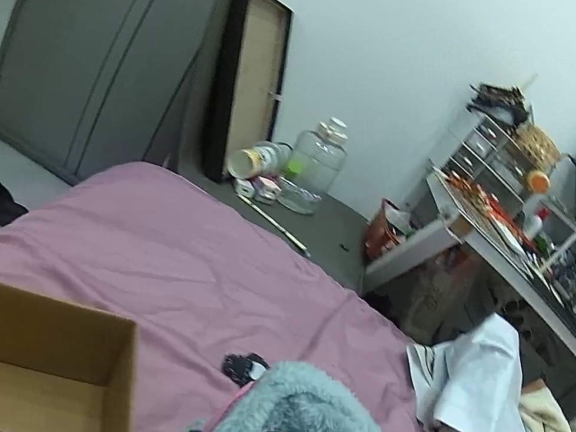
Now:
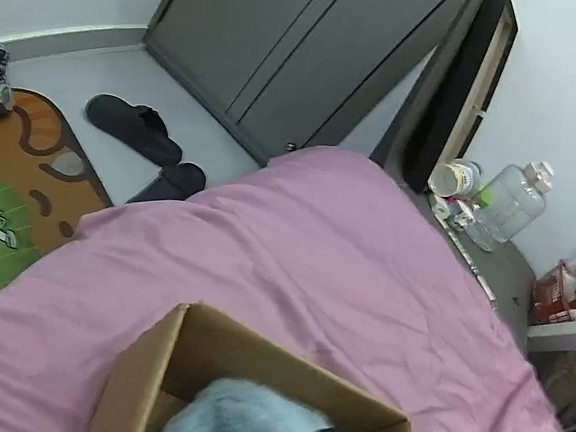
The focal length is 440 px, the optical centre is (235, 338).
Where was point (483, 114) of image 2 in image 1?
[279, 97]
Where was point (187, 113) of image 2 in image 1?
[28, 176]
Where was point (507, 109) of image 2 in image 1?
[302, 85]
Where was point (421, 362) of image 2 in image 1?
[210, 304]
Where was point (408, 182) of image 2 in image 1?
[207, 175]
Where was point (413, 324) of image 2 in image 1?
[198, 277]
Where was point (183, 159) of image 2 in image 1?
hidden
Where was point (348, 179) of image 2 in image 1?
[128, 184]
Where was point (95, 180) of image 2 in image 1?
out of view
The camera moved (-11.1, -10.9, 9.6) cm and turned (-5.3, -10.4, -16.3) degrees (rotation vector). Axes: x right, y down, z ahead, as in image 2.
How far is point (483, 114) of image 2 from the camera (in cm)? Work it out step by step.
Same point in image 1: (279, 97)
Lens distortion: too large to triangulate
Depth by eye ≈ 82.1 cm
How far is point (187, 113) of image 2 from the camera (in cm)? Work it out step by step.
Same point in image 1: (28, 176)
Lens distortion: too large to triangulate
Depth by eye ≈ 120.3 cm
